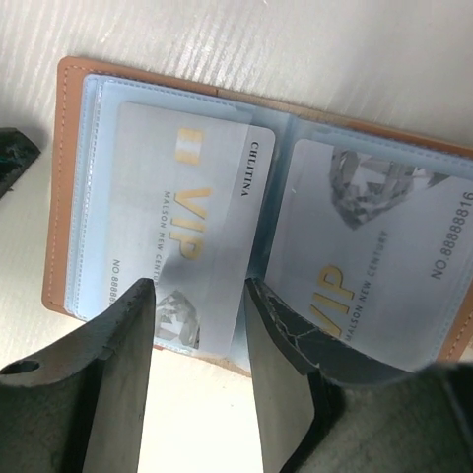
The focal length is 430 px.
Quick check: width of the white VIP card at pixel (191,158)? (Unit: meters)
Around 0.052 meters.
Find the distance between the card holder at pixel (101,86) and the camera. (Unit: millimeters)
Around 143 millimeters.
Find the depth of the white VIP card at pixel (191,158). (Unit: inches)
Around 5.4 inches.
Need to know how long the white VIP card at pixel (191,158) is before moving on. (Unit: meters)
Around 0.083 meters.
